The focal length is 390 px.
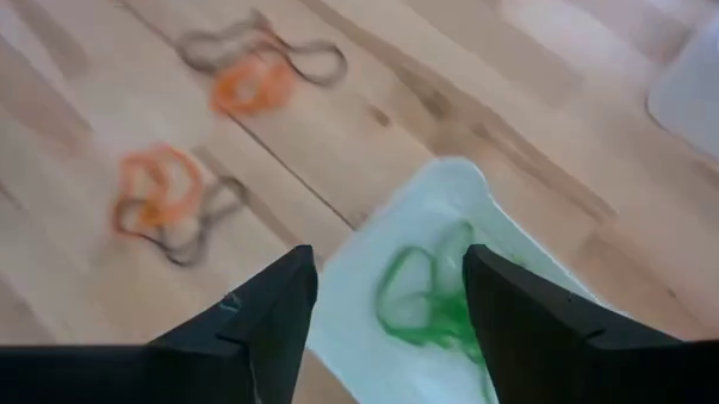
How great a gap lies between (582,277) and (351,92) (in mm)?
231

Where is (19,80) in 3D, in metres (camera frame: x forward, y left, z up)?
(0.354, 0.313, 0.112)

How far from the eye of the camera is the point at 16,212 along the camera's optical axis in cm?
32.9

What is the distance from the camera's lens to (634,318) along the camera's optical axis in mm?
278

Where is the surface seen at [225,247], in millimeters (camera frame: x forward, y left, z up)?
(310, 107, -36)

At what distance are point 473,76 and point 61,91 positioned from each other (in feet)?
1.202

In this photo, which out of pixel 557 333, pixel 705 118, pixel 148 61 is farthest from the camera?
pixel 148 61

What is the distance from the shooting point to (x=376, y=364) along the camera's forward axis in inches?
11.06

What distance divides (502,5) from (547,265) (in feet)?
0.724

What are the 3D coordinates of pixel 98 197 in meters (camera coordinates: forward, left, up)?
(0.326, 0.221, 0.004)

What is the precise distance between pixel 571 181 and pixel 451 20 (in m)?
0.167

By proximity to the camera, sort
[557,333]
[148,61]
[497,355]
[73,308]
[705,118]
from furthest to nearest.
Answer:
1. [148,61]
2. [73,308]
3. [705,118]
4. [497,355]
5. [557,333]

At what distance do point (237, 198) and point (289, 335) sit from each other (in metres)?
0.255

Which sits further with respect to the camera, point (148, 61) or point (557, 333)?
point (148, 61)

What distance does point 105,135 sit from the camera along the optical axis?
33.6cm

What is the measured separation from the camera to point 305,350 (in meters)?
0.291

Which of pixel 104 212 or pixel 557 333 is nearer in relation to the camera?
pixel 557 333

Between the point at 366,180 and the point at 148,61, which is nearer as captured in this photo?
the point at 366,180

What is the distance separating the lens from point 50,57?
0.356m

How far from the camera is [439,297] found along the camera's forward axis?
0.935ft

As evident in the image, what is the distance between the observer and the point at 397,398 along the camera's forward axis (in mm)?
275

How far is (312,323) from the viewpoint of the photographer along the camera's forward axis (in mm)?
292

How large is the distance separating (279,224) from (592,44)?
29.6cm
